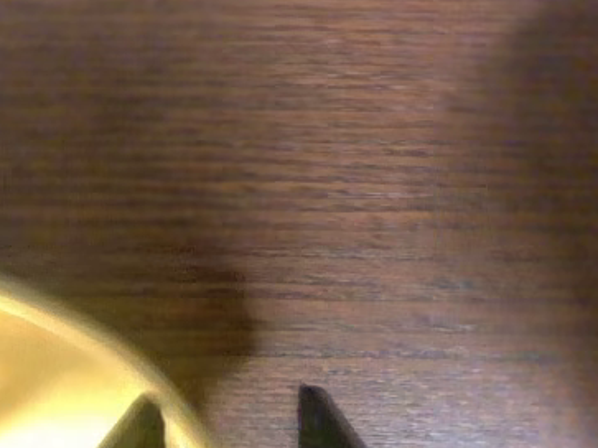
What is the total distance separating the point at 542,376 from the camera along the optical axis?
0.124 metres

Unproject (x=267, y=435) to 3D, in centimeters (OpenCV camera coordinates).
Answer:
(-0.7, 4.6, 11.6)

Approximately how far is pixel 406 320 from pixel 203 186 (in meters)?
0.052

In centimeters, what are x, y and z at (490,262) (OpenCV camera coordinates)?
(4.0, 0.8, 12.2)

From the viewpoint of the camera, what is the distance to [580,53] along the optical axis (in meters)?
0.126

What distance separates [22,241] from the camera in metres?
0.110

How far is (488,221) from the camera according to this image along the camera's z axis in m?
0.123

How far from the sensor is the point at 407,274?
0.120 metres

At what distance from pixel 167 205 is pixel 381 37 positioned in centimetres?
5.9

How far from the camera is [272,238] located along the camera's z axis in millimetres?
117

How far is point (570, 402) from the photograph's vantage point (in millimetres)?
124

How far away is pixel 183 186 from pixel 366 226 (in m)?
0.041

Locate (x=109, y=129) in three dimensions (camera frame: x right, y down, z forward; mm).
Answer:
(-41, -21, 112)

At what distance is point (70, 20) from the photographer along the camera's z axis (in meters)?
0.111

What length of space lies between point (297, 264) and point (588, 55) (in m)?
0.078

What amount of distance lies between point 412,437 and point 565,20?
96mm

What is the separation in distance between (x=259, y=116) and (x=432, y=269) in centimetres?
5.0

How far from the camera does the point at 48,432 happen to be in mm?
109
